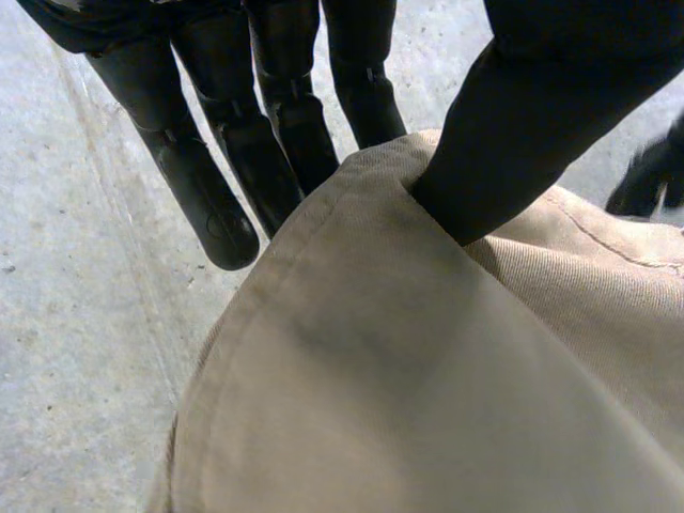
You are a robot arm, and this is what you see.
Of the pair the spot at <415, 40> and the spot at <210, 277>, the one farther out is the spot at <415, 40>.
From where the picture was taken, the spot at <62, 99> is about 57.8 cm away.
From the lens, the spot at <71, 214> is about 54.1 cm away.
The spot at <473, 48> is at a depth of 100.0 cm.
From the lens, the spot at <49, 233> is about 52.5 cm away.
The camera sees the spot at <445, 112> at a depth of 89.4 cm.
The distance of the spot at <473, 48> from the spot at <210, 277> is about 83.8 cm.
